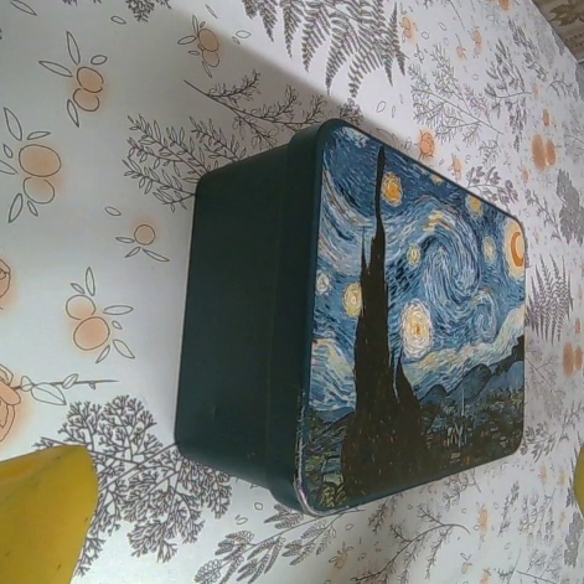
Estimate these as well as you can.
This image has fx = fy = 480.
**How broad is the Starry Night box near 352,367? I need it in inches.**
5.0 inches

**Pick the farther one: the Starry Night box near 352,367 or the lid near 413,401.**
the lid

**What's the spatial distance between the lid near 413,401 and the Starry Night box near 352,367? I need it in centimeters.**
3.9 centimeters

